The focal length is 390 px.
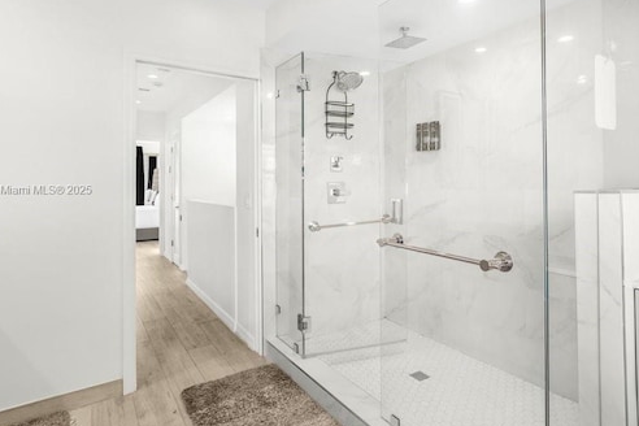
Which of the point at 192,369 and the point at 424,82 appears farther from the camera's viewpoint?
the point at 192,369

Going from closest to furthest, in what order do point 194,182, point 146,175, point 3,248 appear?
point 3,248, point 194,182, point 146,175

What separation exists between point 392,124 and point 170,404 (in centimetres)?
207

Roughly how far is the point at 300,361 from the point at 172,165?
468 centimetres

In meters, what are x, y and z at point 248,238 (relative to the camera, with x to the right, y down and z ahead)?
(-0.55, 0.20, 3.18)

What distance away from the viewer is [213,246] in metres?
4.13

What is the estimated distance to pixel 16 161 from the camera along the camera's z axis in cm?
221

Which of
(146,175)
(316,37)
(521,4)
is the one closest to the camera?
(521,4)

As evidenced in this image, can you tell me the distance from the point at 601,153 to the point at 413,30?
100 centimetres

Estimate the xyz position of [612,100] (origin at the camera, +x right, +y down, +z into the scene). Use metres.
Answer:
(1.18, -0.45, 1.50)

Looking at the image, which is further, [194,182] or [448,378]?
[194,182]

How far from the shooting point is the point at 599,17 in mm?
1493

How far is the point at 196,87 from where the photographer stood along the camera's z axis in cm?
475

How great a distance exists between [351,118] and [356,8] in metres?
0.79

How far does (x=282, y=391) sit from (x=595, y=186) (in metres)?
2.04

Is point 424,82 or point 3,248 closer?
point 424,82

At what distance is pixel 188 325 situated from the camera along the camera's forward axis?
147 inches

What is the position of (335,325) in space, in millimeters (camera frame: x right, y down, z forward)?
(127, 830, 2985)

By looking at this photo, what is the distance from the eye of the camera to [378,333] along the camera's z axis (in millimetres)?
2719

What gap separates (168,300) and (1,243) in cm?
245

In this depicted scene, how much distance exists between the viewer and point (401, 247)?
6.86 feet

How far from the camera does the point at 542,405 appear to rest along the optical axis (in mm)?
1775

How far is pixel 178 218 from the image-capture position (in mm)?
6100
